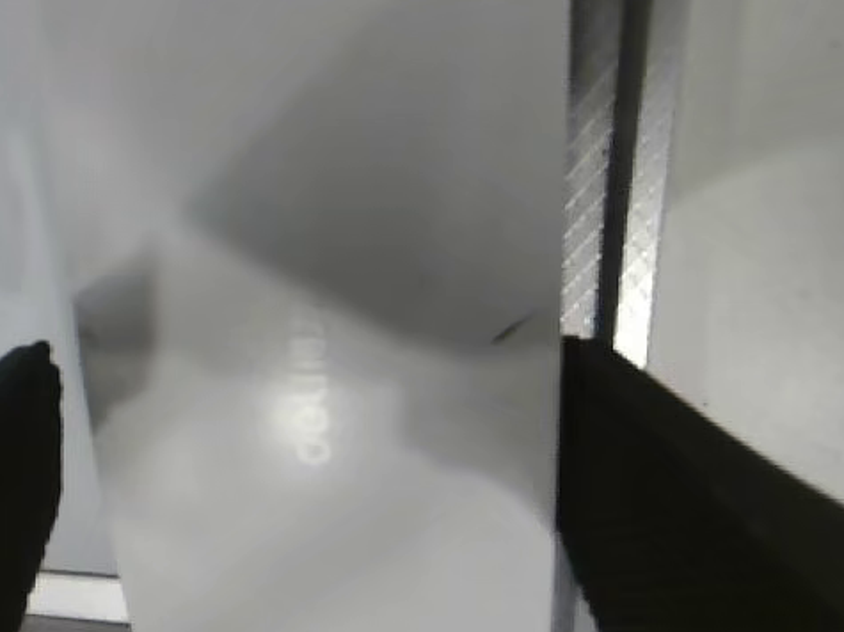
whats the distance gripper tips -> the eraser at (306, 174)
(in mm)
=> approximately 37 millimetres
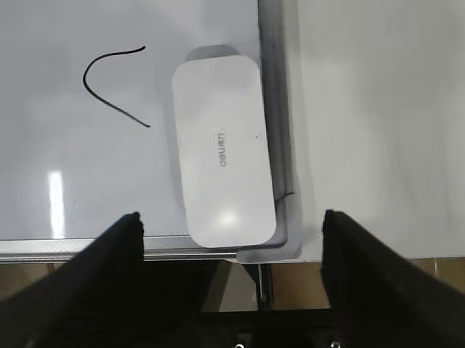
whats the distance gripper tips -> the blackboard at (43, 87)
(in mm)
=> approximately 237 millimetres
